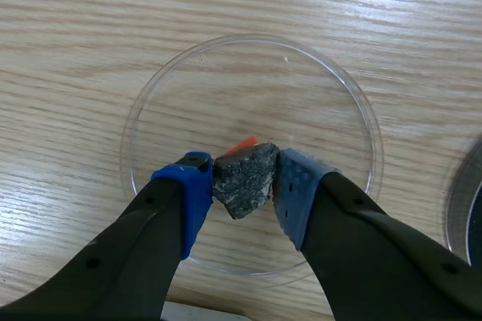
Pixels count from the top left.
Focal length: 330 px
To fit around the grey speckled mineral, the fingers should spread 2.3 cm.
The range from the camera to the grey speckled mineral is 13.1 cm.
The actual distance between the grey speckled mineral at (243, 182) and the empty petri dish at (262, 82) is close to 3.9 cm.
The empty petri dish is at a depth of 12.0 cm.
